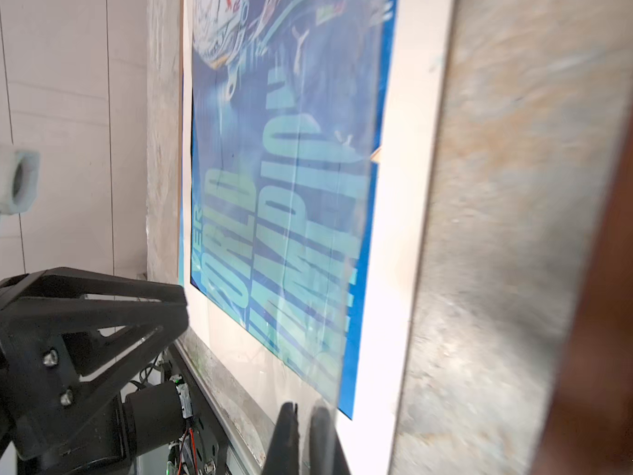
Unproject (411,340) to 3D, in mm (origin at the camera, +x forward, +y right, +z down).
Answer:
(143, 43, 45)

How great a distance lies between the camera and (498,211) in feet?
0.37

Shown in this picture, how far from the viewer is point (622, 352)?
0.293 feet

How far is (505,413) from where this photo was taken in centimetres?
11.4

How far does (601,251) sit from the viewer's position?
92 millimetres

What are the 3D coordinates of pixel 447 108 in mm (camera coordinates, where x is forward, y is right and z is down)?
(123, 51, -47)

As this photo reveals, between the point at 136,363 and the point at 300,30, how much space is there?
0.691 ft

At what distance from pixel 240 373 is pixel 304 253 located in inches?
5.90

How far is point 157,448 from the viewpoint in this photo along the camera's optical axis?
342 millimetres

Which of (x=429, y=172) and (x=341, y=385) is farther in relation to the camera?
(x=341, y=385)

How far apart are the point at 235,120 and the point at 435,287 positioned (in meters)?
0.20

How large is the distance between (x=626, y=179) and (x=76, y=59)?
0.66 m

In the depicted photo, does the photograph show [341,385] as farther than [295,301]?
No

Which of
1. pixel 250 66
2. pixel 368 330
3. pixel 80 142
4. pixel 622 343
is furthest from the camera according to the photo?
pixel 80 142

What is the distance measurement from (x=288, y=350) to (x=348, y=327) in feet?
0.19

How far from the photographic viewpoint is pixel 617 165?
89 mm

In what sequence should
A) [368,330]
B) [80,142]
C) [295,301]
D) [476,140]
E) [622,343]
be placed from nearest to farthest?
[622,343] < [476,140] < [368,330] < [295,301] < [80,142]

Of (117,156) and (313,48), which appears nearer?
(313,48)

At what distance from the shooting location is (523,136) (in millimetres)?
105

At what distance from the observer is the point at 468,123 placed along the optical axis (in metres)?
0.12

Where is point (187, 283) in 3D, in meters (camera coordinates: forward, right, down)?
(0.380, -0.160, 0.054)

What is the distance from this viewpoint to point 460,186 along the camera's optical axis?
12.2cm

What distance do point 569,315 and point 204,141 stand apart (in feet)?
1.01
